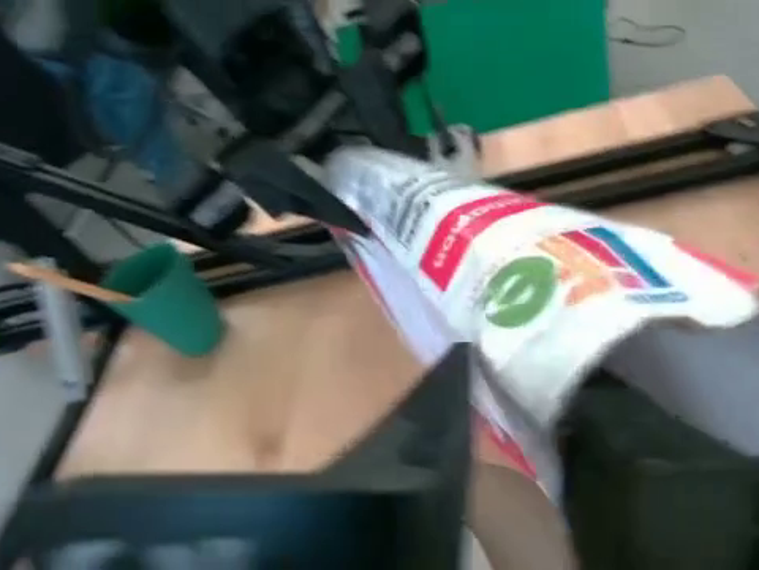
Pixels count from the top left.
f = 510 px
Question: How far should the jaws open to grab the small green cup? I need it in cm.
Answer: 6.9 cm

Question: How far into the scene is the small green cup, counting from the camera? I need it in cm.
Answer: 46.7 cm

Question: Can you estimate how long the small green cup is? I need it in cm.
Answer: 11.4 cm

